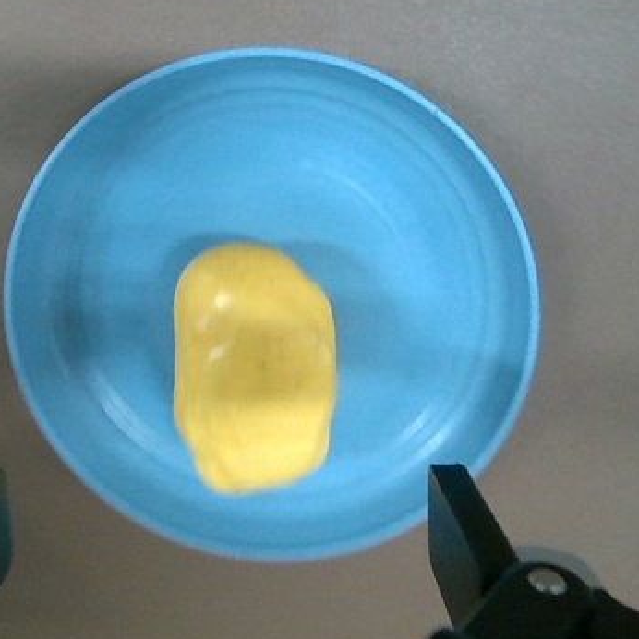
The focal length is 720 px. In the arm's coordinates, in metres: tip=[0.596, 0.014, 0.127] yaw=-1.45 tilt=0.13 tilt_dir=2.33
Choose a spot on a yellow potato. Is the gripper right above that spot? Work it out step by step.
Yellow potato: at (255, 331)
Going straight down, the gripper lands at: (257, 351)
Offset right in the picture: about -0.001 m
Offset up in the picture: about 0.006 m
Picture right, in the arm's axes = (cos(yaw), sin(yaw)) = (cos(-1.45), sin(-1.45)) = (0.121, -0.993)
Picture up, in the arm's axes = (-sin(yaw), cos(yaw)) = (0.993, 0.121)
Move = offset right * picture right + offset up * picture up = -0.001 * (0.121, -0.993) + 0.006 * (0.993, 0.121) = (0.006, 0.002) m
Goal = tip + move = (0.596, 0.014) + (0.006, 0.002) = (0.602, 0.016) m
Distance to move = sqrt(0.006^2 + 0.002^2) = 0.006 m
Lined up (within 0.02 m)? 0.006 < 0.02, so yes
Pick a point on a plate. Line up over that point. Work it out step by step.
Plate: at (305, 154)
Going straight down, the gripper lands at: (257, 351)
Offset right in the picture: about 0.015 m
Offset up in the picture: about 0.064 m
Picture right, in the arm's axes = (cos(yaw), sin(yaw)) = (cos(-1.45), sin(-1.45)) = (0.121, -0.993)
Picture up, in the arm's axes = (-sin(yaw), cos(yaw)) = (0.993, 0.121)
Move = offset right * picture right + offset up * picture up = 0.015 * (0.121, -0.993) + 0.064 * (0.993, 0.121) = (0.065, -0.007) m
Goal = tip + move = (0.596, 0.014) + (0.065, -0.007) = (0.661, 0.007) m
Distance to move = sqrt(0.065^2 + (-0.007)^2) = 0.065 m
Lined up before the move (within 0.02 m)? 0.065 >= 0.02, so no
